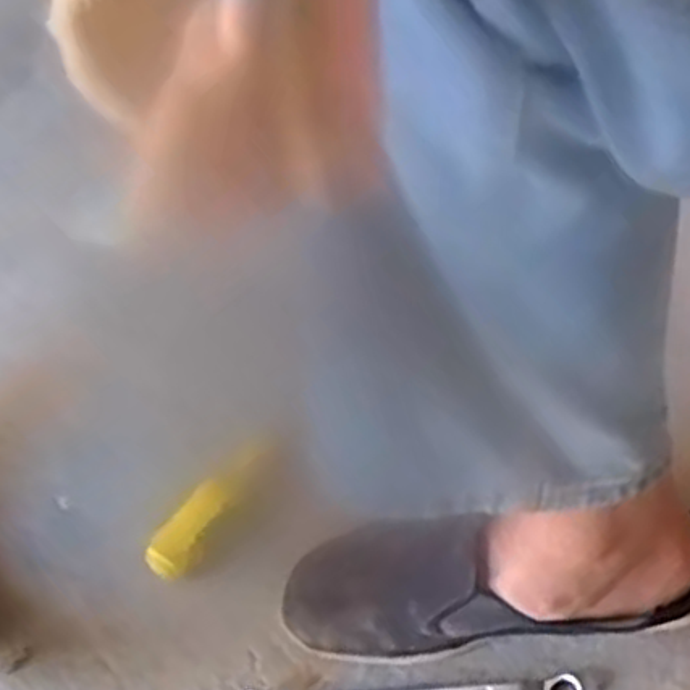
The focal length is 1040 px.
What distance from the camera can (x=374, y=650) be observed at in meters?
0.57

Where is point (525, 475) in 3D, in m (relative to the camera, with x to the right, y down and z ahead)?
(0.084, 0.061, 0.473)

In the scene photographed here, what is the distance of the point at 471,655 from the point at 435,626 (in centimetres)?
5.2

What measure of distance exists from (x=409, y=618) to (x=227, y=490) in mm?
170

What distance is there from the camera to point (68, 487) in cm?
70.8

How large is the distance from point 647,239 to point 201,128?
255 millimetres

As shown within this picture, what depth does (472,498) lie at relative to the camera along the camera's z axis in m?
0.48

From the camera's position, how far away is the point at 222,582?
64.1 cm

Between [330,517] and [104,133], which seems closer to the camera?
[330,517]

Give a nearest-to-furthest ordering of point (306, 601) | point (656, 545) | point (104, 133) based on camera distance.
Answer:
point (656, 545) → point (306, 601) → point (104, 133)

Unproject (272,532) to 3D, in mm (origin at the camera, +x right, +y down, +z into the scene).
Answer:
(-46, 119, 655)

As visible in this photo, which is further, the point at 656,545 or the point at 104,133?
the point at 104,133

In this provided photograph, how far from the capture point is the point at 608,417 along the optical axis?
1.476ft

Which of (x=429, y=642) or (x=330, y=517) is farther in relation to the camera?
(x=330, y=517)

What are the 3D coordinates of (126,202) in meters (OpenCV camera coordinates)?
(-0.176, -0.114, 0.882)

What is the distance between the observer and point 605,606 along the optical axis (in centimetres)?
54.0

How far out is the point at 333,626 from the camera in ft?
1.90

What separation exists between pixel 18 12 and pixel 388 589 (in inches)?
28.42

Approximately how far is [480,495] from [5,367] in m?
0.45

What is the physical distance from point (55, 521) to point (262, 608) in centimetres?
15.9

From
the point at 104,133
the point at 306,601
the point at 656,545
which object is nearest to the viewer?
the point at 656,545

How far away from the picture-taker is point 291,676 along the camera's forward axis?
0.60 meters

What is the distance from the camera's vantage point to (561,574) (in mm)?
511
